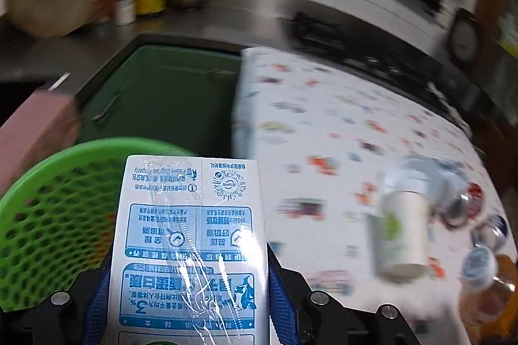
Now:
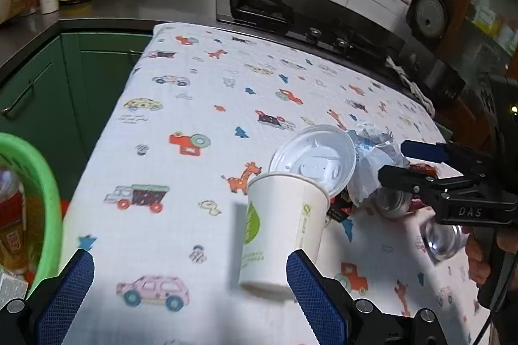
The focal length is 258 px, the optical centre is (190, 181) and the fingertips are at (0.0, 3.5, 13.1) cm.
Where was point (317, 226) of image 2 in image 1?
[426, 228]
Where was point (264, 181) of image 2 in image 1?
[400, 195]
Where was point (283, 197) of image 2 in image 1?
[412, 207]
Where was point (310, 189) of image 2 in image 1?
[424, 201]
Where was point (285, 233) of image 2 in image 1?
[417, 231]
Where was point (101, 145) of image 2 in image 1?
[257, 163]
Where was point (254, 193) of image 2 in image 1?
[395, 204]
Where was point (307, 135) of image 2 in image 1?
[404, 161]
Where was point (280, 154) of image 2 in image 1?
[389, 176]
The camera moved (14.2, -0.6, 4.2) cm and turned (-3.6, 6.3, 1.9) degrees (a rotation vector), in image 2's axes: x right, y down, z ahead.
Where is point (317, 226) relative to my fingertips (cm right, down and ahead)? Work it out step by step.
In image 1: (426, 228)
Lens distortion: too large to triangulate
Estimated depth ≈ 17.2 cm
Right of the camera ≈ 9.3 cm
Down from the camera ≈ 3.3 cm
Offset = (right, down, depth) - fingertips = (9.3, 3.3, 17.2) - (0.0, 3.5, 13.1) = (9.3, -0.2, 4.1) cm
Would the fingertips close on that exact spot? no
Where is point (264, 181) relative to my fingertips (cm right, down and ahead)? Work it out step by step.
In image 1: (400, 195)
Lens distortion: too large to triangulate
Estimated depth ≈ 19.2 cm
Right of the camera ≈ 5.7 cm
Down from the camera ≈ 0.0 cm
Offset = (right, down, depth) - fingertips = (5.7, 0.0, 19.2) - (0.0, 3.5, 13.1) = (5.7, -3.5, 6.1) cm
Would the fingertips close on that exact spot? no
